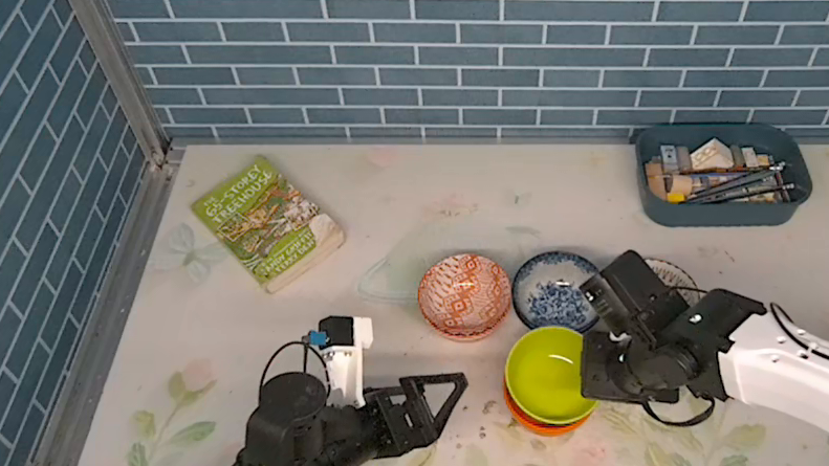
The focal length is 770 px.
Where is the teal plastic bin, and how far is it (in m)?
(686, 175), 1.148 m
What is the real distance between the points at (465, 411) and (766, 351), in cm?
46.4
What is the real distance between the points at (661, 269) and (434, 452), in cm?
37.1
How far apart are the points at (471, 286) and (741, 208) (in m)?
0.42
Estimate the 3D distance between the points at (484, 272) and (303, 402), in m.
0.39
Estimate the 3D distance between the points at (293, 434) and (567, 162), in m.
0.69
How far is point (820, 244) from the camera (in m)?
1.11
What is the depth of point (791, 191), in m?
1.14
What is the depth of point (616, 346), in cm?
78.1
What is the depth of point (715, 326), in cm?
61.9
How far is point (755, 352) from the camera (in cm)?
58.3
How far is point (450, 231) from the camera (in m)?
1.13
